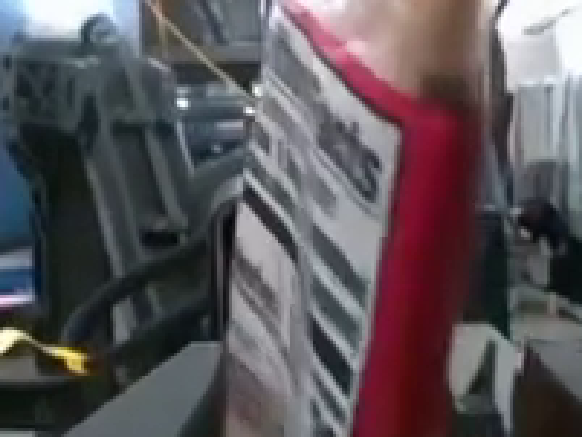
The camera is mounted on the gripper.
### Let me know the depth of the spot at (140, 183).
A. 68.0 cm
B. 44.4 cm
B. 44.4 cm

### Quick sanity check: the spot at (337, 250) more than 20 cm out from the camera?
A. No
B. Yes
A. No

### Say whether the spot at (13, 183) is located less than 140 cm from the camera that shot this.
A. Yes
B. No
A. Yes

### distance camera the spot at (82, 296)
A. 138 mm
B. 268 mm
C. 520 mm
C. 520 mm

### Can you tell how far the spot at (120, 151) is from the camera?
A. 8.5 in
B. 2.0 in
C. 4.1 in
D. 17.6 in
D. 17.6 in

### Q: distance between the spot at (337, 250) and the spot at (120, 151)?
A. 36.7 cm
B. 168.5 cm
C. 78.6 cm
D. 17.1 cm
A. 36.7 cm

